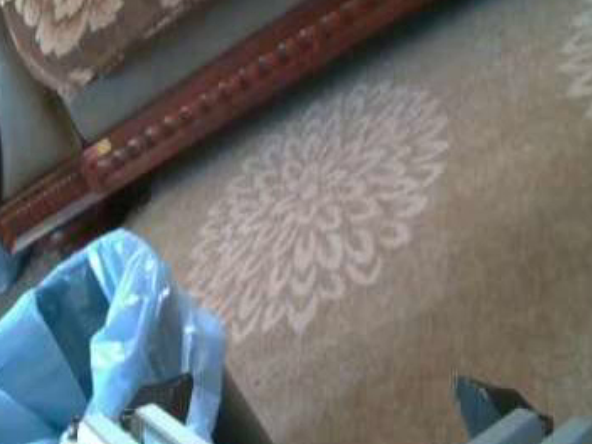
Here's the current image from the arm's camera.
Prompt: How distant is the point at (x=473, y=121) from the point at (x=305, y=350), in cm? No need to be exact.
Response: roughly 34 centimetres

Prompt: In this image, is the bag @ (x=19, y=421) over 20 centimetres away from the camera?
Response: yes

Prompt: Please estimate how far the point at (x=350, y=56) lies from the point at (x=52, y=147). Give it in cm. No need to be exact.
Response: They're about 59 centimetres apart.

